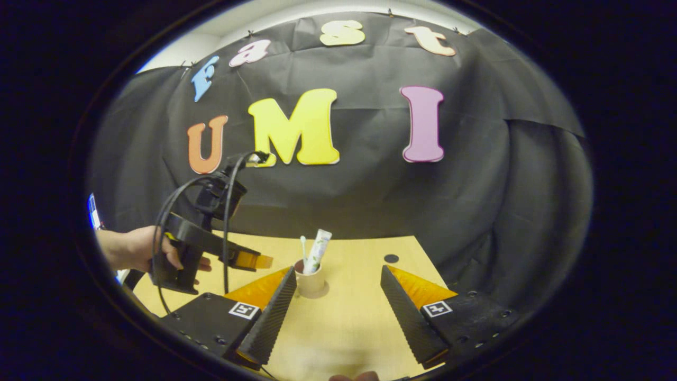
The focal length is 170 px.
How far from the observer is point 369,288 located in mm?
408

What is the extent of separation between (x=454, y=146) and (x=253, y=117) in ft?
2.501

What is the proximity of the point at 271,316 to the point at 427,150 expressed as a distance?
1.927 feet

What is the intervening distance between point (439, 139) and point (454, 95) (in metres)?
0.235

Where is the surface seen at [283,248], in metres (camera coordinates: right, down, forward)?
(-0.219, 0.234, 0.598)

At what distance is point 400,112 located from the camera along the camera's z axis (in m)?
0.467

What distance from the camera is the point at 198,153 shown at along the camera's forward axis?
1.935 ft

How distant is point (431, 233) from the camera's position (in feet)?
2.016

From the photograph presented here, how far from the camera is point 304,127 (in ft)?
1.743

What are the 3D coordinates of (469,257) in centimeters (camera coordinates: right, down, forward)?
(68.7, 37.6, 64.0)

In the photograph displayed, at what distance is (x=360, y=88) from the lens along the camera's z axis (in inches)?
18.49

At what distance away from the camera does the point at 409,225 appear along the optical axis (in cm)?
61.7

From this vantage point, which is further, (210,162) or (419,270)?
(210,162)

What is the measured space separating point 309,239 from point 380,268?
311mm

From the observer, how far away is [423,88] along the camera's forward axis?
41.3 centimetres

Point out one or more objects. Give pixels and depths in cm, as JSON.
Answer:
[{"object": "thin round beige coaster", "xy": [321, 291], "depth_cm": 40.4}, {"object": "desktop", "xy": [348, 323], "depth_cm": 29.2}, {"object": "toothpaste tube", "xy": [320, 246], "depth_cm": 42.7}]

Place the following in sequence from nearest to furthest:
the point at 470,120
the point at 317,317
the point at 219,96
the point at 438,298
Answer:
the point at 438,298
the point at 317,317
the point at 470,120
the point at 219,96

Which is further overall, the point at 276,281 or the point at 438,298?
the point at 276,281
